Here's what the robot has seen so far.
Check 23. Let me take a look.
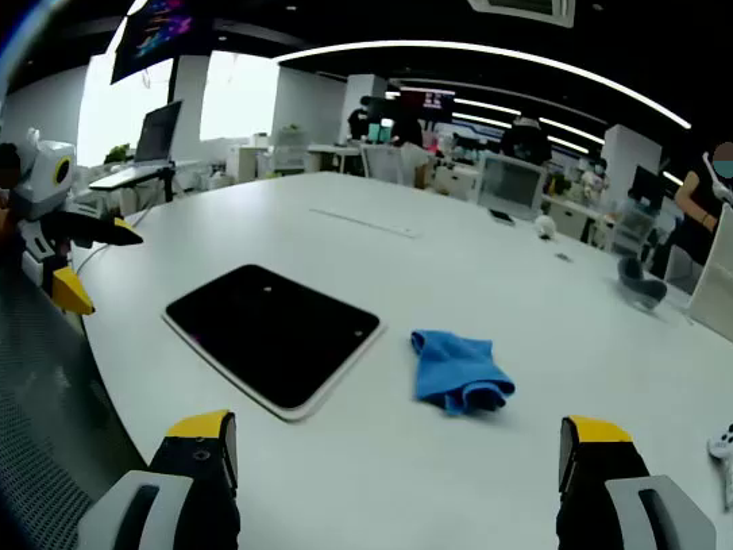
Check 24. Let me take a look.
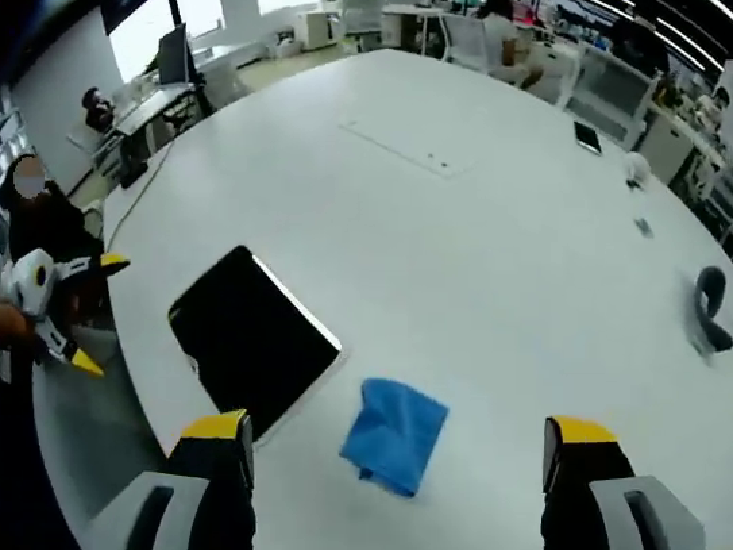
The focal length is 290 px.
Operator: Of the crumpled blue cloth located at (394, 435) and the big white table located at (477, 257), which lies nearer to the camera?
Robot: the crumpled blue cloth
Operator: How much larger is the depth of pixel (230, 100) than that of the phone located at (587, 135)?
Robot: approx. 1.27 m
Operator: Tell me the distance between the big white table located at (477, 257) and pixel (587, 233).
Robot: approx. 0.23 m
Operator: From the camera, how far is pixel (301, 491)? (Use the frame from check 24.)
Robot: approx. 0.23 m
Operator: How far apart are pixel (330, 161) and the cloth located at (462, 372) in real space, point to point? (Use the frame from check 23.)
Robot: approx. 4.97 m
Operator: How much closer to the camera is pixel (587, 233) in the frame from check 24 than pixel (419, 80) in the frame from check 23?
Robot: 5.47 m
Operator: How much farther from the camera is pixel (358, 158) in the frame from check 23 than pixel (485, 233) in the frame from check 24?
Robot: 4.03 m
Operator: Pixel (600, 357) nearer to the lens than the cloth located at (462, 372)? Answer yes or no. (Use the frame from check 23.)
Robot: no
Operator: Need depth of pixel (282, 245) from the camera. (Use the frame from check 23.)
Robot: approx. 0.50 m
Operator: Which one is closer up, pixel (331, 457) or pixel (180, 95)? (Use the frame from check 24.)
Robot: pixel (331, 457)
